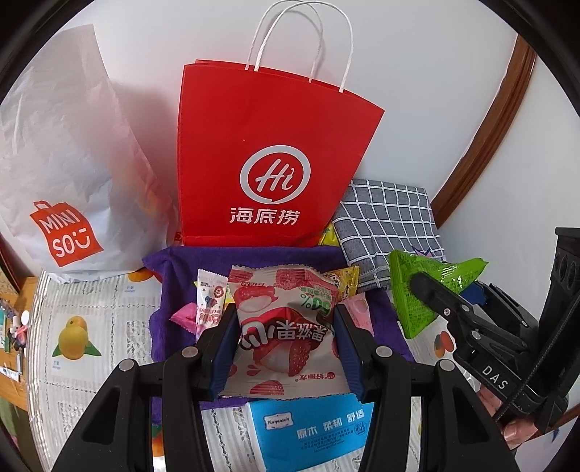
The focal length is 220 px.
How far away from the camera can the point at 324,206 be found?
315 millimetres

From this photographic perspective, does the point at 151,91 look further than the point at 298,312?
Yes

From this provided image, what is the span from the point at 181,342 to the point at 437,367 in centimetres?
24.4

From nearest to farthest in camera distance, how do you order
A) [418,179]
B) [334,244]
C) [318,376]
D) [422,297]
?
[318,376]
[422,297]
[334,244]
[418,179]

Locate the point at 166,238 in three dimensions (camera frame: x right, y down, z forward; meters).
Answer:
(-0.175, -0.020, 0.293)

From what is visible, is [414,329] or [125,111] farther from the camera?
[125,111]

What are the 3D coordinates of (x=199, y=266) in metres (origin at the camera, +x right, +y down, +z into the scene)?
(-0.123, 0.020, 0.301)

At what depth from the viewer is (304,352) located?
3.93 inches

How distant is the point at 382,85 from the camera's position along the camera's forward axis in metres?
0.28

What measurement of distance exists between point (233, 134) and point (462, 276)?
0.24 metres

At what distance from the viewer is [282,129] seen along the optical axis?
20.4 centimetres

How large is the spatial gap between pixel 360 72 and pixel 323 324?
36.6 cm

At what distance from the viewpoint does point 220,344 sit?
83mm

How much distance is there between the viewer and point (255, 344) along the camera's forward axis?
9.6 centimetres

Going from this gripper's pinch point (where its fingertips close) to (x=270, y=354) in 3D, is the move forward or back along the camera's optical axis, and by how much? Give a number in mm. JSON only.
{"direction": "back", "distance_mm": 34}

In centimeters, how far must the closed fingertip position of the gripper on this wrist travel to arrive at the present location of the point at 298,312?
2.8

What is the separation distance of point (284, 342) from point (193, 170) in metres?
0.20

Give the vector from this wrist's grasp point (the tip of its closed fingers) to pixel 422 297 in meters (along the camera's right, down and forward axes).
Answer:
(0.098, -0.002, 0.006)

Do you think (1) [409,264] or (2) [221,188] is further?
(2) [221,188]

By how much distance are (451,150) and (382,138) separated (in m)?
0.27

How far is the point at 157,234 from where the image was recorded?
0.894 ft

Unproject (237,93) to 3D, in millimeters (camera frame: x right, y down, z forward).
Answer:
(-44, -143, 161)

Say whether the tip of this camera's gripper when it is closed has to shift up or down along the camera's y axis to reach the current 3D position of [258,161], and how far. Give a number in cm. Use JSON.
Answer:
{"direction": "up", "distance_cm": 13.3}

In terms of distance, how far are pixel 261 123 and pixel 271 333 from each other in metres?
0.19

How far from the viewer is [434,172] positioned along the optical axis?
0.49 meters

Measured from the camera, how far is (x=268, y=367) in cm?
9.5

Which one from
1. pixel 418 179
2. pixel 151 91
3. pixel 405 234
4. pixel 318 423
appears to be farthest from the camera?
pixel 418 179
